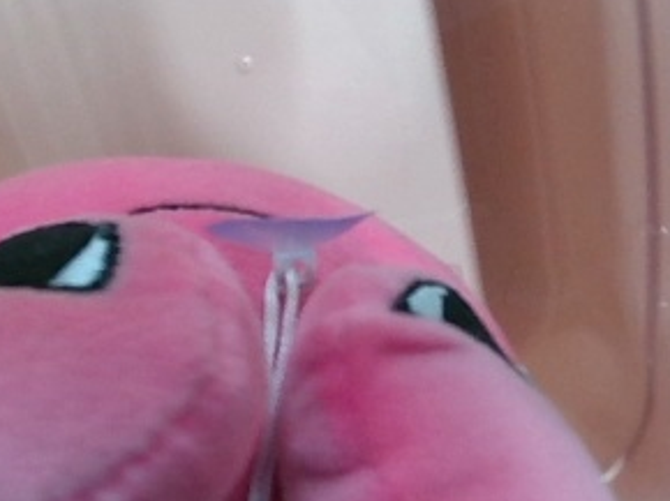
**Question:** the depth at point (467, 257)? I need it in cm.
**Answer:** 35.6 centimeters

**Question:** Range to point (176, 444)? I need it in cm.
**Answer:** 10.4 centimeters

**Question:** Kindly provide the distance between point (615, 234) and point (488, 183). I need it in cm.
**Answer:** 6.6 centimeters

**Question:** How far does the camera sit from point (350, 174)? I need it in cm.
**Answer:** 34.0 centimeters

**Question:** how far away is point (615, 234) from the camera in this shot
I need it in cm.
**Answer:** 29.1 centimeters

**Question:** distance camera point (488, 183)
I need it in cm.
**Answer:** 34.5 centimeters

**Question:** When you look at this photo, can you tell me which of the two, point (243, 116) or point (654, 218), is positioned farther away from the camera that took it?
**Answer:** point (243, 116)

